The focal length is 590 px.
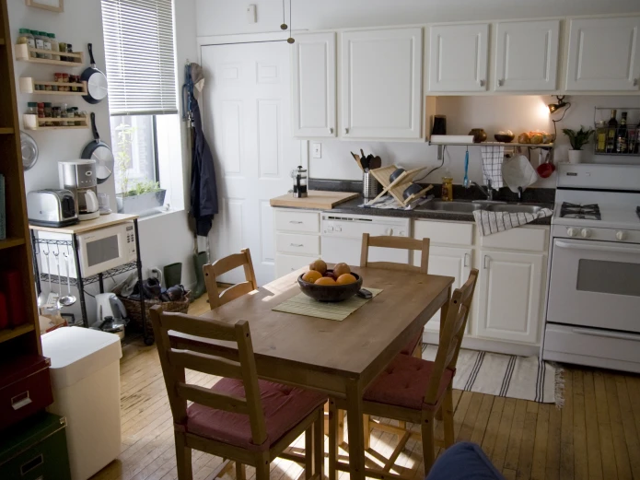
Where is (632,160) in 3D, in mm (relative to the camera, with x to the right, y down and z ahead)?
(2034, -516, 3818)

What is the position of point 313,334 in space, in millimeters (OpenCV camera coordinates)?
(-22, 327, 2042)

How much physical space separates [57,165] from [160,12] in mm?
1597

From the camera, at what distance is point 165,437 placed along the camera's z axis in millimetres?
2884

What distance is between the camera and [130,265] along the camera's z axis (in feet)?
13.0

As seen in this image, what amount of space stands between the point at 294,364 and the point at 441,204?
102 inches

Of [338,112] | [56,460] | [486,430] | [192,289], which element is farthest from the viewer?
[192,289]

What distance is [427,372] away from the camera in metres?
2.42

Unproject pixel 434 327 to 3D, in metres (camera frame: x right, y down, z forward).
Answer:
(0.76, 0.58, 3.91)

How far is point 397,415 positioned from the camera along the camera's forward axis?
7.31 feet

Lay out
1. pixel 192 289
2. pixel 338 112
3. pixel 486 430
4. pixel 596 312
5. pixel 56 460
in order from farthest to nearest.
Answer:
pixel 192 289
pixel 338 112
pixel 596 312
pixel 486 430
pixel 56 460

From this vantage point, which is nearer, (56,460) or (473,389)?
(56,460)

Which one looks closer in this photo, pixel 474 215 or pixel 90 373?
pixel 90 373

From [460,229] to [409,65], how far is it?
1.13 meters

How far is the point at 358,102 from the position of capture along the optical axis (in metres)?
4.06

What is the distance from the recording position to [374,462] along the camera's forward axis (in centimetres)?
268

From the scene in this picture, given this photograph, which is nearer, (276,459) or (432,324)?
(276,459)

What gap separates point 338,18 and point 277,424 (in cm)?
330

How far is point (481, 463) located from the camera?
1104 millimetres

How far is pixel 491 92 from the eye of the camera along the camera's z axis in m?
3.71

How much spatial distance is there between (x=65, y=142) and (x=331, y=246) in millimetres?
1827

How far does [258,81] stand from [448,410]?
10.5 feet

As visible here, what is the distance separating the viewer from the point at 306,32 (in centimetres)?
410
